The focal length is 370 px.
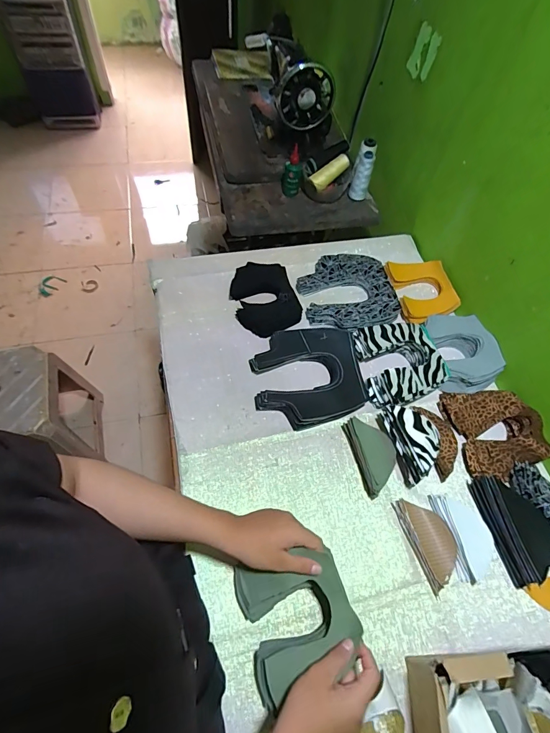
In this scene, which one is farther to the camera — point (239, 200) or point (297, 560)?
point (239, 200)

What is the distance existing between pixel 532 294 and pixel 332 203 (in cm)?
54.4

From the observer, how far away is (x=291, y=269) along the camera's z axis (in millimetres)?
797

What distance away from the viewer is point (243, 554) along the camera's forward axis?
0.430m

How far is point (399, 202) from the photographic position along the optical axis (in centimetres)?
94.0

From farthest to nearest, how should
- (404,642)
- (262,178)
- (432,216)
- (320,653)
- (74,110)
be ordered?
(74,110), (262,178), (432,216), (404,642), (320,653)

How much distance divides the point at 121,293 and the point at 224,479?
4.372 ft

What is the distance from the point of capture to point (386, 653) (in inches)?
18.92

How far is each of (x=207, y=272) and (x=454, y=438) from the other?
565 mm

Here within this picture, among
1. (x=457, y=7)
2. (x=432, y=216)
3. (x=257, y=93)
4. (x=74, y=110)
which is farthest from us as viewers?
(x=74, y=110)

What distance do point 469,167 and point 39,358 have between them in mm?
1104

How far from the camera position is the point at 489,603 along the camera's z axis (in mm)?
517

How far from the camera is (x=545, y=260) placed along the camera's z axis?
56.0 cm

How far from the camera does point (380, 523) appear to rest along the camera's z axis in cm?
56.0

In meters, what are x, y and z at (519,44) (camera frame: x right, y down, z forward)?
(0.359, -0.474, 0.546)

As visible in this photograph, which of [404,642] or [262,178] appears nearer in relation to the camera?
[404,642]

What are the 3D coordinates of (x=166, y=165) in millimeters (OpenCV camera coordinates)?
(-640, -1181, 2180)

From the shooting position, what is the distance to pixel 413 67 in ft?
2.520

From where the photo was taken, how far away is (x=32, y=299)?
156.0 centimetres

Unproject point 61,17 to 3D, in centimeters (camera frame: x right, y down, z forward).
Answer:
(-93.1, -152.8, 162.0)

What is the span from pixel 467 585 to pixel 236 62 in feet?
5.112

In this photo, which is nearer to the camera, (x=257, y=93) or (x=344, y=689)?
(x=344, y=689)

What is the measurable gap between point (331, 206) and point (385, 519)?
75.7 cm
